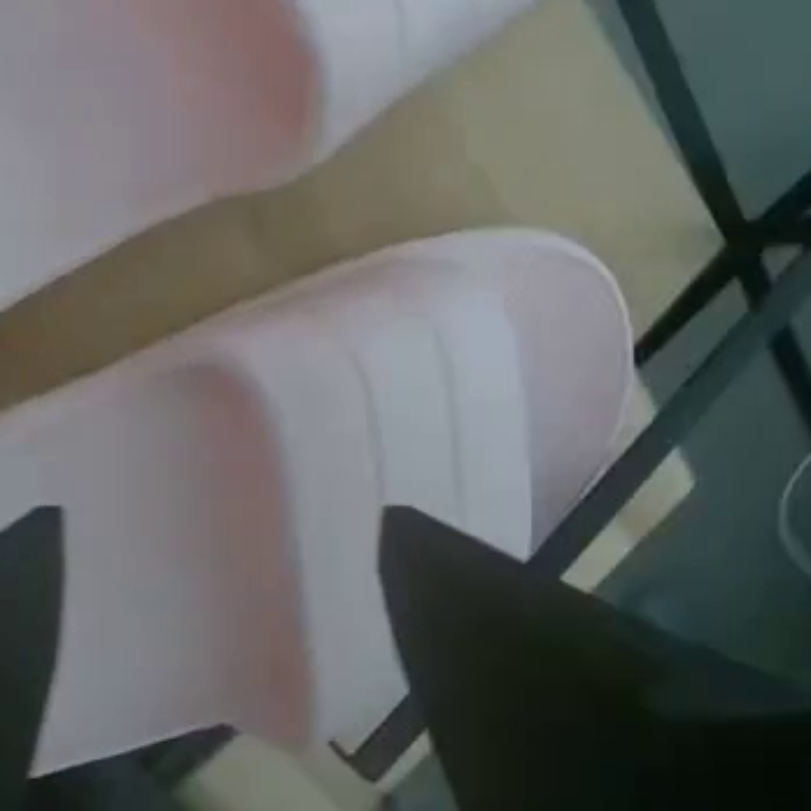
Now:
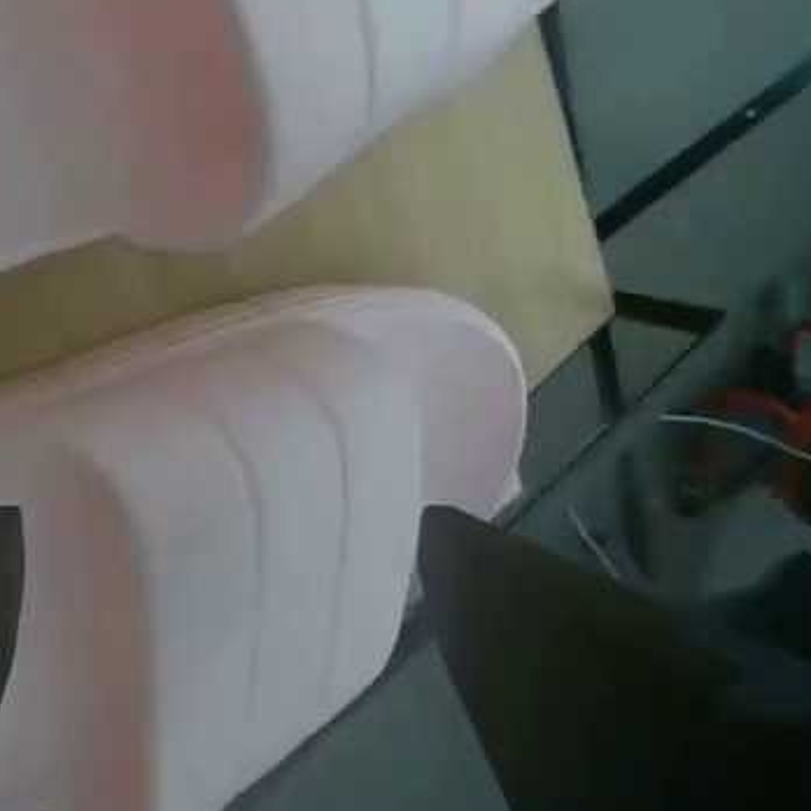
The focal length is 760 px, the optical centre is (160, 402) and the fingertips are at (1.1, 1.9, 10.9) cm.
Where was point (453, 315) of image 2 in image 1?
[538, 242]
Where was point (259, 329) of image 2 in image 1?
[360, 270]
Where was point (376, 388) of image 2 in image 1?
[466, 294]
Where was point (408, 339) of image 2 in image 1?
[494, 258]
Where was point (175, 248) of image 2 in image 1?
[258, 187]
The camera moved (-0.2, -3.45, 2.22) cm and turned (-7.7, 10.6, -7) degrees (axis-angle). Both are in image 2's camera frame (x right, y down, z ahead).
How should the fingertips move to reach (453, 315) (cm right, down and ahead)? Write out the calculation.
Same point in image 1: (538, 242)
Lens distortion: small
With the camera's turn undone = (538, 242) rotated by (7.7, -10.6, 7) degrees = (407, 185)
Disparity in y = 185 - 315 = -130 px
Pixels from centre = 185 - 402 = -217 px
Depth = (focal length * move down - pixels from centre * move ahead) / disparity = (760 * (-3.45) - (-217) * 2.22) / (-130) = (-2622 - (-481.74)) / (-130) = -2140.26 / (-130) = 16.5 cm
Right of the camera = (x - centre x) * depth / focal length = (453 - 160) * 16.5 / 760 = 6.4 cm
Down from the camera = (y - centre y) * depth / focal length = (315 - 402) * 16.5 / 760 = -1.9 cm
Offset = (right, down, depth) - fingertips = (6.4, -1.9, 16.5) - (1.1, 1.9, 10.9) = (5.3, -3.8, 5.6) cm
Would the fingertips close on that exact spot? no
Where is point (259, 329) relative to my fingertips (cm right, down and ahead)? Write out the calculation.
Same point in image 1: (360, 270)
Lens distortion: small
With the camera's turn undone = (360, 270) rotated by (7.7, -10.6, 7) degrees = (240, 185)
Disparity in y = 185 - 329 = -144 px
Pixels from centre = 185 - 402 = -217 px
Depth = (focal length * move down - pixels from centre * move ahead) / disparity = (760 * (-3.45) - (-217) * 2.22) / (-144) = (-2622 - (-481.74)) / (-144) = -2140.26 / (-144) = 14.9 cm
Right of the camera = (x - centre x) * depth / focal length = (259 - 160) * 14.9 / 760 = 1.9 cm
Down from the camera = (y - centre y) * depth / focal length = (329 - 402) * 14.9 / 760 = -1.4 cm
Offset = (right, down, depth) - fingertips = (1.9, -1.4, 14.9) - (1.1, 1.9, 10.9) = (0.8, -3.3, 4.0) cm
Would the fingertips close on that exact spot? no
